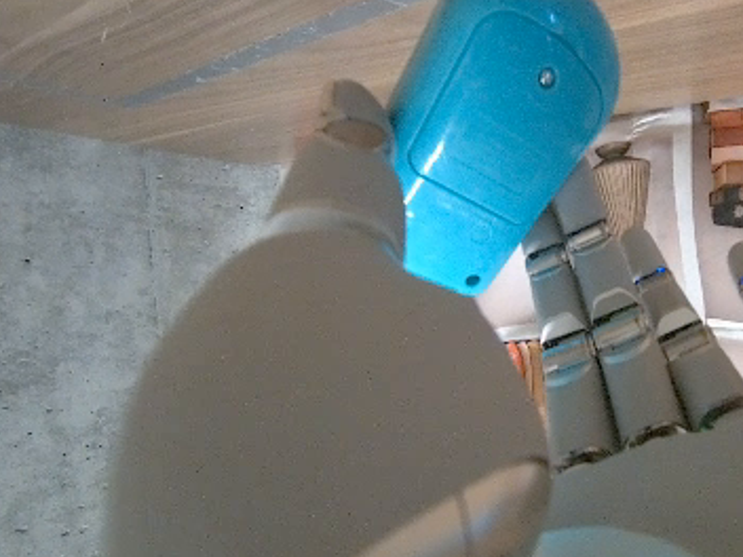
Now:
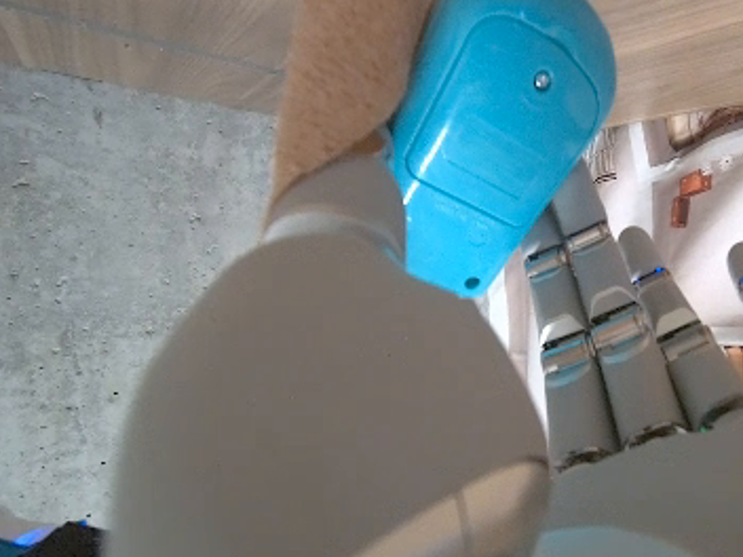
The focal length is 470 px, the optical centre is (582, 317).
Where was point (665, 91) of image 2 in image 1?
hidden
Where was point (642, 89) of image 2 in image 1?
hidden
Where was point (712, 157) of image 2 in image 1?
hidden
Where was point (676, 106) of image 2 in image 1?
hidden
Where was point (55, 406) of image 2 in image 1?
out of view
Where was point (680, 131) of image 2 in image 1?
hidden
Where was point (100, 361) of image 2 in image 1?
out of view
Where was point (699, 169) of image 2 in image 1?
hidden
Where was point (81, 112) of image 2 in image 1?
out of view
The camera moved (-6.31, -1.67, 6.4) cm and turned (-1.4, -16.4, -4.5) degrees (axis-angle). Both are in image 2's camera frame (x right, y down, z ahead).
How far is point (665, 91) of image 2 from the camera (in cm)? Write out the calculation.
Match in image 1: hidden, so can't triangulate
Estimated depth ~ 45.7 cm
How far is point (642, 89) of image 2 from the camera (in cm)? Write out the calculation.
Match in image 1: hidden, so can't triangulate
Estimated depth ~ 45.4 cm
